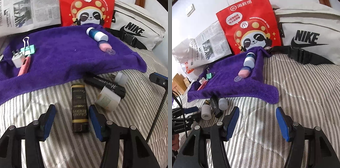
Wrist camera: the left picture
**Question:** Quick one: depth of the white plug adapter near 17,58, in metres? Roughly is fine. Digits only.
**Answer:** 0.15

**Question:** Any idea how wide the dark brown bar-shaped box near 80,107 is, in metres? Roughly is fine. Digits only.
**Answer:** 0.02

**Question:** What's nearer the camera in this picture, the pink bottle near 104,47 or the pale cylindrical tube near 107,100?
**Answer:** pale cylindrical tube

